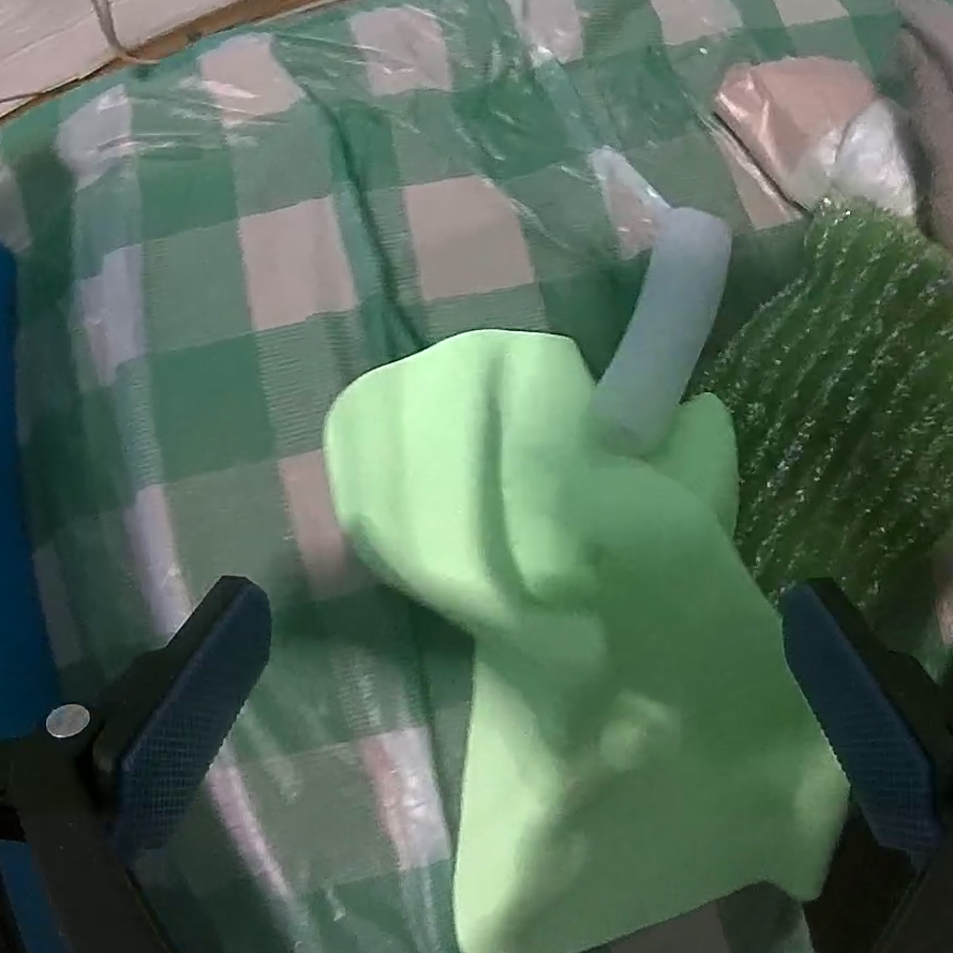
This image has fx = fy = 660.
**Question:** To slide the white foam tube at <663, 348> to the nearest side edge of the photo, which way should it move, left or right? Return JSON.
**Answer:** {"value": "right"}

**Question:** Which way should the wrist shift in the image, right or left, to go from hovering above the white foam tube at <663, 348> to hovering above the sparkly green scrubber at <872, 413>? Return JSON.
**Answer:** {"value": "right"}

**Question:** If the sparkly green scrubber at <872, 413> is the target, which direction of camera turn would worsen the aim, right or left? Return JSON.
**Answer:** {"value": "left"}

